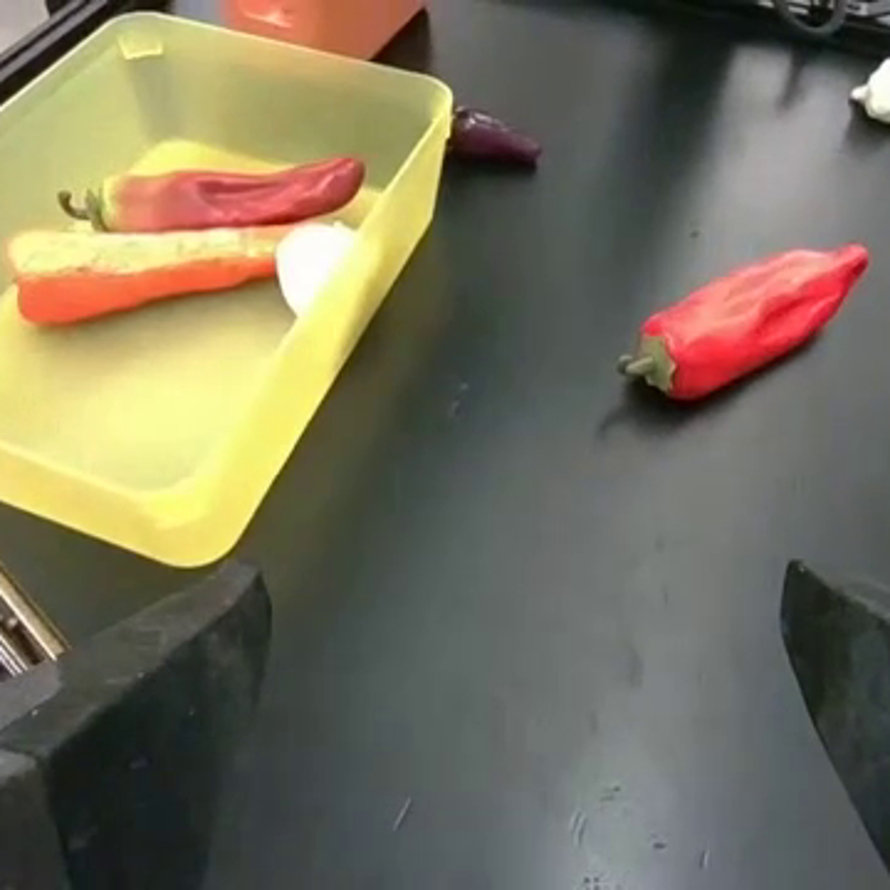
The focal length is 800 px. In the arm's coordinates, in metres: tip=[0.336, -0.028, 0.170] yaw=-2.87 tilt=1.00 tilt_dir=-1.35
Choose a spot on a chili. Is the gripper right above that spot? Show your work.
Chili: at (218, 191)
Going straight down, the gripper lands at: (455, 852)
Gap right in the image ≈ -0.116 m
Gap up in the image ≈ 0.279 m
Image right, in the arm's axes = (cos(yaw), sin(yaw)) = (cos(-2.87), sin(-2.87)) = (-0.963, -0.268)
Image up, in the arm's axes = (-sin(yaw), cos(yaw)) = (0.268, -0.963)
Move = gap right × image right + gap up × image up = -0.116 × (-0.963, -0.268) + 0.279 × (0.268, -0.963) = (0.186, -0.238) m
New position = tip + move = (0.336, -0.028) + (0.186, -0.238) = (0.522, -0.266) m
Distance to move = √(0.186² + (-0.238)²) = 0.302 m
Lined up (within 0.02 m)? 0.302 ≥ 0.02, so no
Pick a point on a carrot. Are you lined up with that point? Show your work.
Carrot: at (132, 280)
Going straight down, the gripper lands at: (455, 852)
Gap right in the image ≈ -0.148 m
Gap up in the image ≈ 0.227 m
Image right, in the arm's axes = (cos(yaw), sin(yaw)) = (cos(-2.87), sin(-2.87)) = (-0.963, -0.268)
Image up, in the arm's axes = (-sin(yaw), cos(yaw)) = (0.268, -0.963)
Move = gap right × image right + gap up × image up = -0.148 × (-0.963, -0.268) + 0.227 × (0.268, -0.963) = (0.203, -0.179) m
New position = tip + move = (0.336, -0.028) + (0.203, -0.179) = (0.539, -0.207) m
Distance to move = √(0.203² + (-0.179)²) = 0.271 m
Lined up (within 0.02 m)? 0.271 ≥ 0.02, so no
